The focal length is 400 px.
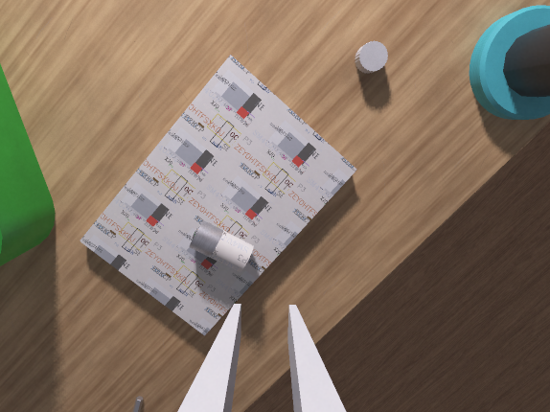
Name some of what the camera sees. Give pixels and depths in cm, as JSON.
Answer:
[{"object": "book", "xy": [223, 184], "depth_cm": 34.9}, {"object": "battery", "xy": [221, 246], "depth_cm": 33.5}, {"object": "cap", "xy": [371, 57], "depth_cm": 32.7}]

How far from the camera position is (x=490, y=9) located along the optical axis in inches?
13.29

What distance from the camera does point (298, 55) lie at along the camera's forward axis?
34.1 cm

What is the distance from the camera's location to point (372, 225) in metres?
0.376

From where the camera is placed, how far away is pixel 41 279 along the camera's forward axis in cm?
37.8

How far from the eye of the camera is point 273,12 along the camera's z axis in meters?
0.333

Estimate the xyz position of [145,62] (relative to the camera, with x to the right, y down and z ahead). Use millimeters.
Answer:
(-110, -122, 339)

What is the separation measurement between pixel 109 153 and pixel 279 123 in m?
0.153

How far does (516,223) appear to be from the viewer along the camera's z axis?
1215 mm

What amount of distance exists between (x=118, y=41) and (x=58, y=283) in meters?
0.229

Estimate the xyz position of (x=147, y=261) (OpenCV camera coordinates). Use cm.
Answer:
(-11.6, 5.0, 36.2)

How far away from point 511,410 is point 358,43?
149.9 centimetres

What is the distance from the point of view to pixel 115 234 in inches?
14.00

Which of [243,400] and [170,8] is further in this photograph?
[243,400]

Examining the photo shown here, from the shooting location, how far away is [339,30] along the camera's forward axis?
1.108ft

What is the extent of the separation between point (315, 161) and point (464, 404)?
136.3cm

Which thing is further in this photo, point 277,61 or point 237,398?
point 237,398
